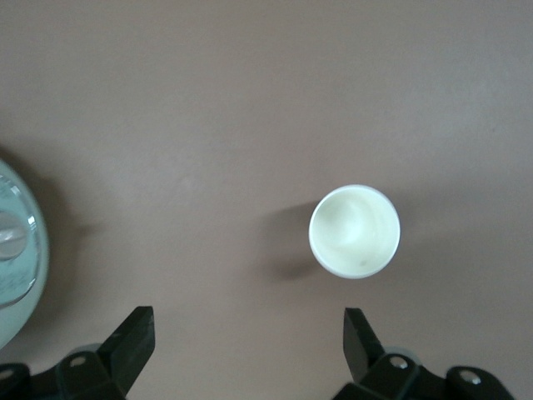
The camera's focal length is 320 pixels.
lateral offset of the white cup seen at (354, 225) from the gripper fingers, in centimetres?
Approximately 10.2 cm to the right.

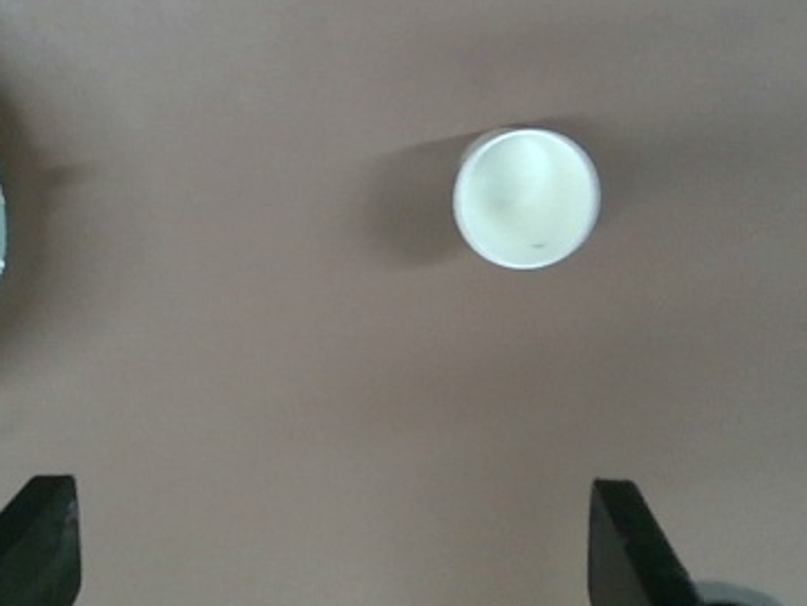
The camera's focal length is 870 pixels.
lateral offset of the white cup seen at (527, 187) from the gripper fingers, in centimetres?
Approximately 9.8 cm to the right.

